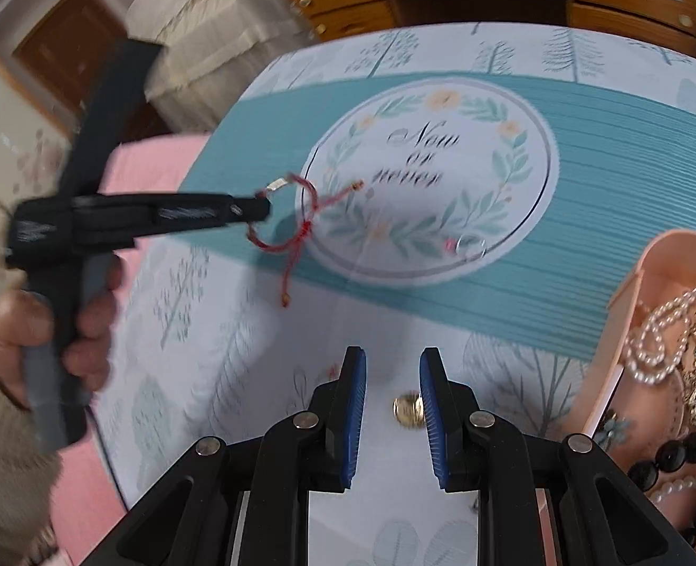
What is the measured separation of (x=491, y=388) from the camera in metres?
0.144

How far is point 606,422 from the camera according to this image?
0.100m

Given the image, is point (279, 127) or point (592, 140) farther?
point (279, 127)

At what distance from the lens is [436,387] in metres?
0.093

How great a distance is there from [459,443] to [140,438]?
331 mm

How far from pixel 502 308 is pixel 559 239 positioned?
0.178 feet

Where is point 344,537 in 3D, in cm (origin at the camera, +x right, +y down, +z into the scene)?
(-0.7, 14.6, 14.5)

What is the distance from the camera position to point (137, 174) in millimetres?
941

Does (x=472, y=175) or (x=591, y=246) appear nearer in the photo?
(x=591, y=246)

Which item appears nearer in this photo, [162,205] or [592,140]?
[162,205]

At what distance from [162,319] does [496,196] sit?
32.0cm

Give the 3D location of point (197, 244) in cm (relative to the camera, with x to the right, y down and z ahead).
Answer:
(-15.7, -3.9, 30.9)

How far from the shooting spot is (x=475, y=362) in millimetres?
153

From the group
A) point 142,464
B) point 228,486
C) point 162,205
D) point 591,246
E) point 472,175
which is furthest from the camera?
point 142,464

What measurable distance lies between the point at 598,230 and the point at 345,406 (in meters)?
0.168

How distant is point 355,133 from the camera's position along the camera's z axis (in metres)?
0.263

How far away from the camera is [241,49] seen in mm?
975

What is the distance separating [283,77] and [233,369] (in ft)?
1.284

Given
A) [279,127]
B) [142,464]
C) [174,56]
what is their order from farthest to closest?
[174,56], [279,127], [142,464]

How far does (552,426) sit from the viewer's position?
0.401ft

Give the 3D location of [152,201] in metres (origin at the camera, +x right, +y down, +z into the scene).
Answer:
(-0.084, -0.033, 0.116)

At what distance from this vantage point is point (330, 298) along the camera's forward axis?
208 mm
